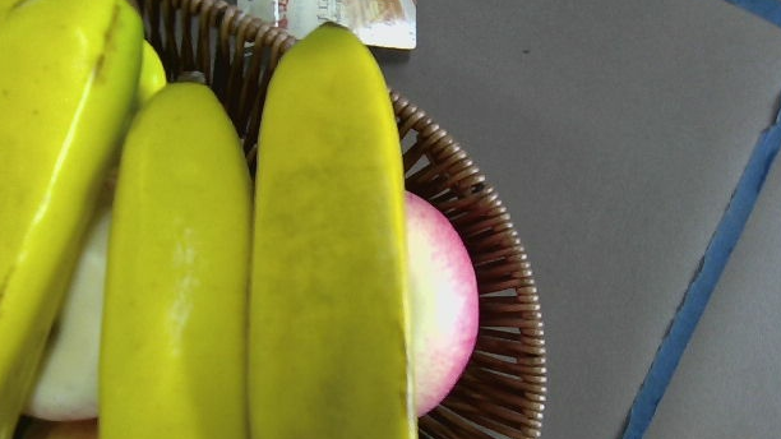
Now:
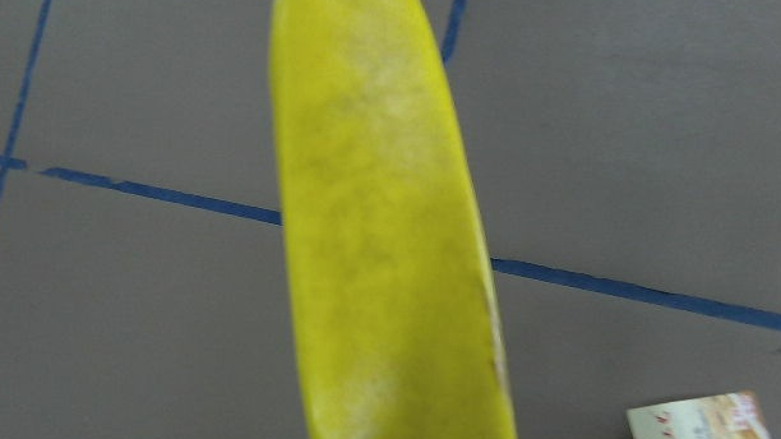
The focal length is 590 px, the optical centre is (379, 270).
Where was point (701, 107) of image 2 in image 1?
out of view
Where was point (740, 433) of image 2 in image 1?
[380, 2]
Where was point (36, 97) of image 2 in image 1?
out of view
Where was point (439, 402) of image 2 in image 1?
moved
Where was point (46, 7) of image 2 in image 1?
out of view
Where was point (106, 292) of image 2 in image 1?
out of view
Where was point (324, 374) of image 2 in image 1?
moved
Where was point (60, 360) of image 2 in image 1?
out of view
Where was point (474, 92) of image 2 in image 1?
out of view
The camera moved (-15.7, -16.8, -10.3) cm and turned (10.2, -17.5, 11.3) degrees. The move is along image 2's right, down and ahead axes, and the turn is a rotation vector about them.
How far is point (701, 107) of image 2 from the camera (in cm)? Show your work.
Match in image 1: out of view, so can't triangulate
Estimated depth ≈ 38.1 cm
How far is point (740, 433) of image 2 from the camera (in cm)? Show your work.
Match in image 1: (380, 2)
Lens distortion: small
Without the rotation = (380, 2) rotated by (-10.2, 17.5, -11.3) degrees = (517, 101)
Shift in y = 101 - 433 = -332 px
Pixels from centre = 101 - 270 = -169 px
Depth = (focal length * move down - pixels from centre * move ahead) / shift = (590 * (-16.8) - (-169) * (-10.3)) / (-332) = (-9912 - 1740.7) / (-332) = -11652.7 / (-332) = 35.1 cm
